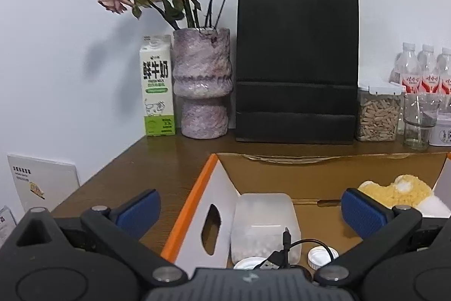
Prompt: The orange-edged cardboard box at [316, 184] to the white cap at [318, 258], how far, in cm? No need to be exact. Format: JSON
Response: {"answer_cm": 12}

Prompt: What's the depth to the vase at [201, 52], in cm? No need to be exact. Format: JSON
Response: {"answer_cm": 57}

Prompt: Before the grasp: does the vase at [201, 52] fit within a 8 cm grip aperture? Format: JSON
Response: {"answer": false}

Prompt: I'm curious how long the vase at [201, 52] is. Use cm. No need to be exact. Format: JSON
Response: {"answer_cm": 24}

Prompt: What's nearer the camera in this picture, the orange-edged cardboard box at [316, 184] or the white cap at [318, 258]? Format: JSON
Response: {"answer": "white cap"}

